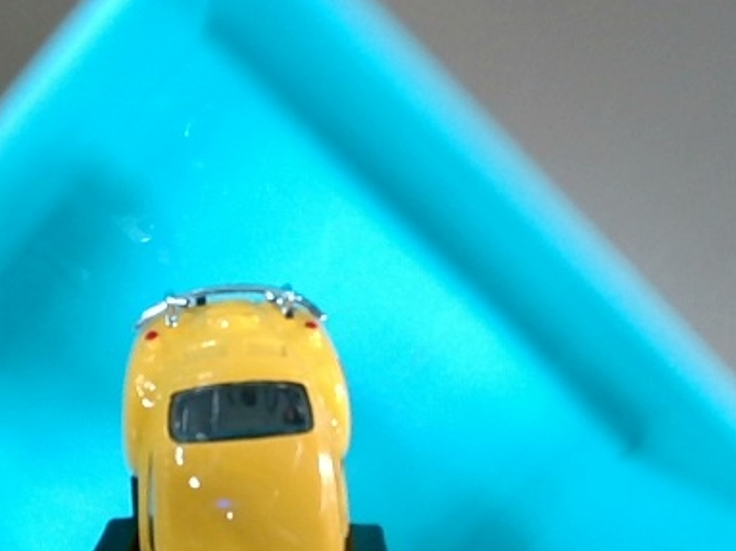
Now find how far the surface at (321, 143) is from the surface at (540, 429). About 135 mm.
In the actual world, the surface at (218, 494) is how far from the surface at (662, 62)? About 211 mm.
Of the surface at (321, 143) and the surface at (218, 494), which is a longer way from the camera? The surface at (321, 143).
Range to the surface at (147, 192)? About 238 mm.
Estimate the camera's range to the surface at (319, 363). About 150 mm.
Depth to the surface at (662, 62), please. About 261 mm.
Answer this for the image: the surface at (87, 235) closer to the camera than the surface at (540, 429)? Yes.
